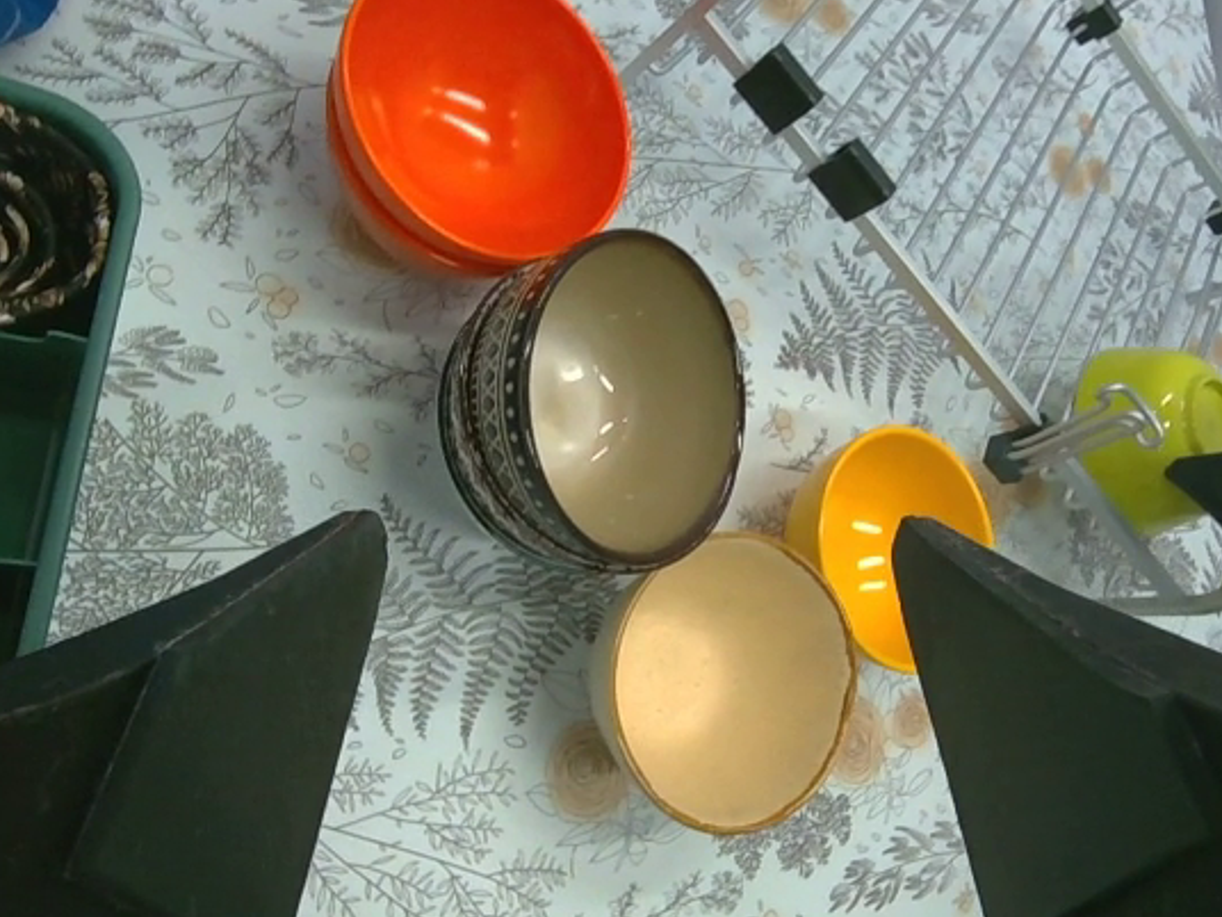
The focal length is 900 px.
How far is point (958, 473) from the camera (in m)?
0.43
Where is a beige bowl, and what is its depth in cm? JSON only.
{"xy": [721, 680], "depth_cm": 39.1}
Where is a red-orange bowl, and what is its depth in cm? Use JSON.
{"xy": [484, 90], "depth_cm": 33.5}
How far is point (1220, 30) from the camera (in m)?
0.82
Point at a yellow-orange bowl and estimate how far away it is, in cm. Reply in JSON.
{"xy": [894, 475], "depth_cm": 43.4}
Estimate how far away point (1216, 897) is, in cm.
6.7
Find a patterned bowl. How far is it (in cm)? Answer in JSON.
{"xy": [605, 386], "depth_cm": 34.6}
